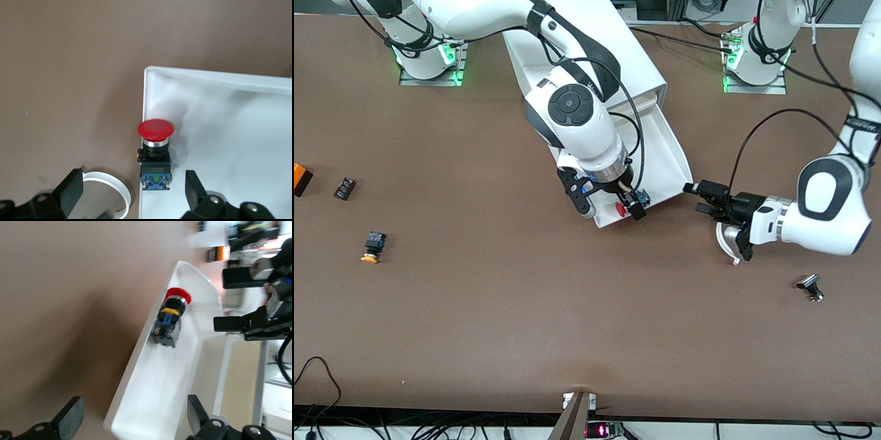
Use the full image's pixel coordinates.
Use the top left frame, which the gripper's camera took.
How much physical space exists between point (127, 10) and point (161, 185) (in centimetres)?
27.9

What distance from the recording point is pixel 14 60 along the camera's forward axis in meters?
0.38

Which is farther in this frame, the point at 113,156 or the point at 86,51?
the point at 113,156

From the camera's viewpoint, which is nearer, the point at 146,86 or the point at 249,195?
the point at 146,86

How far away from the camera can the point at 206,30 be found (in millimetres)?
286

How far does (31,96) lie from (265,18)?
19.14 inches

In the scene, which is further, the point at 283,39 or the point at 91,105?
the point at 91,105

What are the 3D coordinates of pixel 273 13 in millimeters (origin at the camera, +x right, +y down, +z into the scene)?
(188, -144, 260)

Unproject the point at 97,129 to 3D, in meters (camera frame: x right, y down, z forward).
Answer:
(-0.114, 0.045, 0.408)

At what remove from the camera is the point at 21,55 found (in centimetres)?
37.6

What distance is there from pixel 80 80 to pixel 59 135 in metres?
0.17

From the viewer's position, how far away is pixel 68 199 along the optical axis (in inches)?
4.80

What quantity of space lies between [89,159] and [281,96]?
1.366ft

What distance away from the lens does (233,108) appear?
0.605ft

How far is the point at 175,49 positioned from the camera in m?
0.31

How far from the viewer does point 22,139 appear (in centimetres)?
47.3

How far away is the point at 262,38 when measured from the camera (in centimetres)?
27.5
